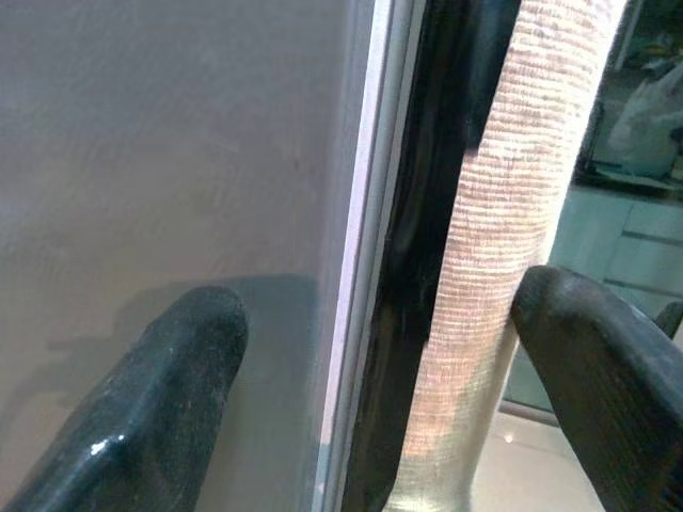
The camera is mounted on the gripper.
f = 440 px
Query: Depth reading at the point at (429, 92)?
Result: 7.8 centimetres
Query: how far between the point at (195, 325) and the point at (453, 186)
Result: 5.3 centimetres
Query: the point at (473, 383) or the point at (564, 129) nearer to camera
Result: The point at (564, 129)
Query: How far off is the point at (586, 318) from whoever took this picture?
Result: 7.6 centimetres
